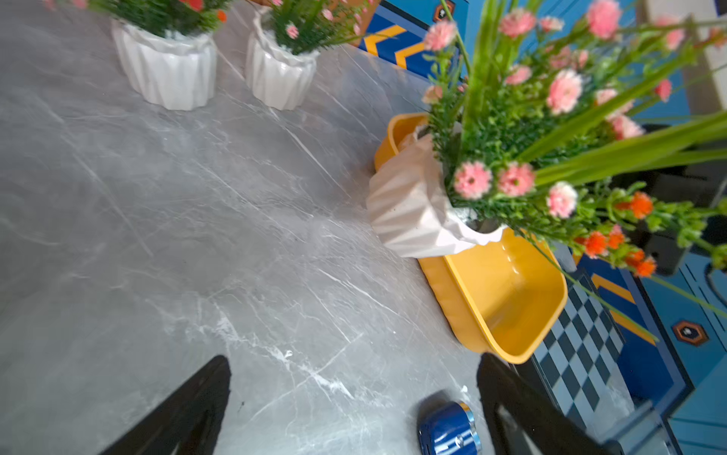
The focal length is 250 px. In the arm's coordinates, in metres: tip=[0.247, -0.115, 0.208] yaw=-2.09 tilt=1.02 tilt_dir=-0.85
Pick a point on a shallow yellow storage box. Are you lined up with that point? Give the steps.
Shallow yellow storage box: pixel (501, 291)
Spot straight below the gripper: (261, 364)
Offset right in the image ≈ 0.392 m
Offset up in the image ≈ 0.106 m
Image right, in the arm's axes = (cos(yaw), sin(yaw)) = (cos(-2.09), sin(-2.09)) = (-0.496, -0.868)
Image up, in the arm's axes = (-sin(yaw), cos(yaw)) = (0.868, -0.496)
Move = offset right * image right + offset up * image up = 0.392 * (-0.496, -0.868) + 0.106 * (0.868, -0.496) = (-0.102, -0.393) m
Target = tip + move = (0.247, -0.115) + (-0.102, -0.393) = (0.145, -0.508) m
Length of the move = sqrt((-0.102)^2 + (-0.393)^2) = 0.406 m
Lined up (within 0.02 m)? 0.406 >= 0.02, so no
